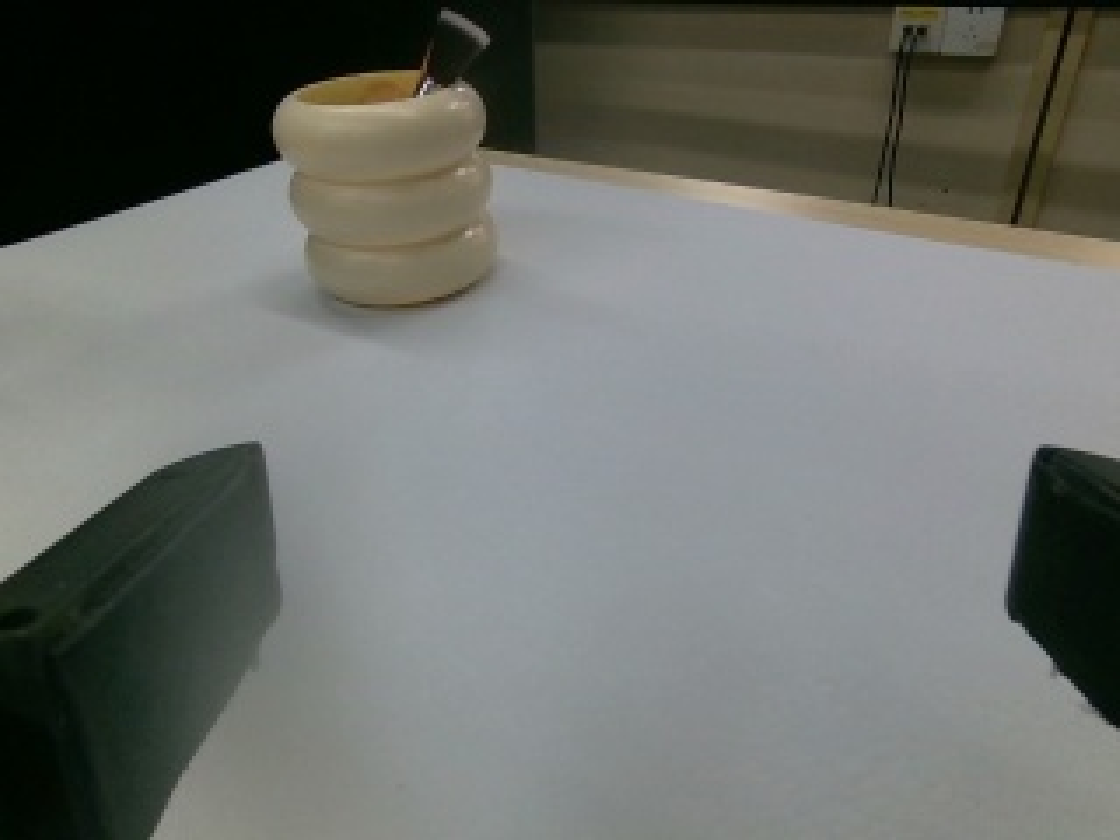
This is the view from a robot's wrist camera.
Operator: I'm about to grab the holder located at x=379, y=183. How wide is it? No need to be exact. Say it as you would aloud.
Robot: Ninety-nine millimetres.
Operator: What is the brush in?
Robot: A cream ringed pot
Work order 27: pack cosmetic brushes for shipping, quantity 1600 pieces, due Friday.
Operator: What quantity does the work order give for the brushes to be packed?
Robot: The work order gives a quantity of 1600 pieces.
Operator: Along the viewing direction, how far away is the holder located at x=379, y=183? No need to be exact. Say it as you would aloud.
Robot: Three hundred fifty millimetres.
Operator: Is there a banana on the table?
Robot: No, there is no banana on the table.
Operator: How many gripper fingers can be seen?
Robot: Two
